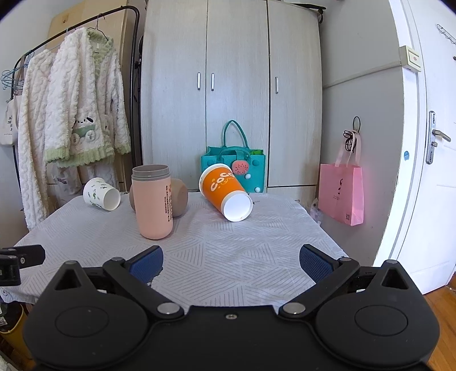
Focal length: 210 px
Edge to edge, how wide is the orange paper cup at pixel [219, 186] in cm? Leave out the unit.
7.0
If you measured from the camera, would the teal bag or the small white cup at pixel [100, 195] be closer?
small white cup
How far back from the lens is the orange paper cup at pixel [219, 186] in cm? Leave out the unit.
42.0
